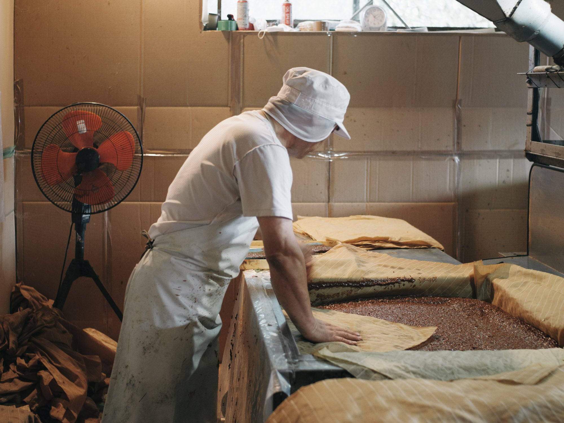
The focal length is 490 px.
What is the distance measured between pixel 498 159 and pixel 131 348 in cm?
260

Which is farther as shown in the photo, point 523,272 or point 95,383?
point 95,383

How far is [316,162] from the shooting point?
316 cm

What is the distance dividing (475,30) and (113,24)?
7.68 feet

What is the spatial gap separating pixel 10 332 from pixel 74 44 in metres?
1.72

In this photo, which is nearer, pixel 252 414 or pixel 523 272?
pixel 252 414

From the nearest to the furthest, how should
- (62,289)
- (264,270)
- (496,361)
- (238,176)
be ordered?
1. (496,361)
2. (238,176)
3. (264,270)
4. (62,289)

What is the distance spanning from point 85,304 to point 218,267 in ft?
6.18

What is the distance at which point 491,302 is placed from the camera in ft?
5.47

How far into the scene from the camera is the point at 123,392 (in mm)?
1610

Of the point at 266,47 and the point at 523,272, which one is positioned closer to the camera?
the point at 523,272

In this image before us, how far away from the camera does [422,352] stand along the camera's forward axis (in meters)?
1.13

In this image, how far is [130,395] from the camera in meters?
1.61

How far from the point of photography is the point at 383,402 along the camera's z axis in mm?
891

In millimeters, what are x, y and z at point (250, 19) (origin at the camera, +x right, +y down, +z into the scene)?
(-200, -1220, 3111)

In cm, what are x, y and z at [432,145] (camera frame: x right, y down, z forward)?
(97, -43, 316)

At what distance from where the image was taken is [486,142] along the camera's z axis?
3.17 meters

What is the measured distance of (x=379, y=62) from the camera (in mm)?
3082

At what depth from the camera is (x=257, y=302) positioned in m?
1.57

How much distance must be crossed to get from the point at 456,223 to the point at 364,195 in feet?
2.12

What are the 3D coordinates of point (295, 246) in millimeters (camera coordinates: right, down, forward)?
(38, 95, 1343)

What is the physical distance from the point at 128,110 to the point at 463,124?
2128mm

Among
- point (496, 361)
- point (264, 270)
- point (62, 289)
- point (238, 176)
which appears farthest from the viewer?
point (62, 289)
